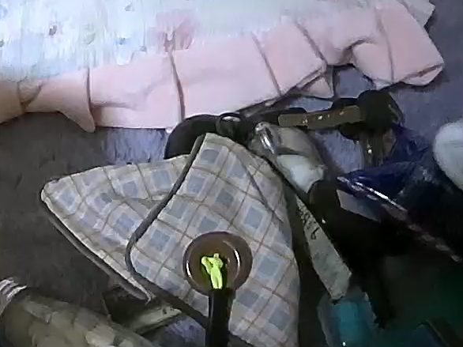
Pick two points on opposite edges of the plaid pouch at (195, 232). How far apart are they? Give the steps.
Physical size ≈ 7.0 cm
Opposite edges: (156, 297), (247, 150)
Size in the image = sqrt((247 - 156)^2 + (297 - 150)^2) = 173 px
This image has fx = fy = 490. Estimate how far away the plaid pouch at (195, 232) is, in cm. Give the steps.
Depth = focal length * physical size / size in the image = 490 * 7.0 / 173 = 19.8 cm
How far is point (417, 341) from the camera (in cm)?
10.0
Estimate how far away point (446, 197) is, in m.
0.19
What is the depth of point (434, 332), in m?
0.10
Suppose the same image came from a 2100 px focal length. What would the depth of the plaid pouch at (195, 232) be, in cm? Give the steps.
Depth = focal length * physical size / size in the image = 2100 * 7.0 / 173 = 85.0 cm
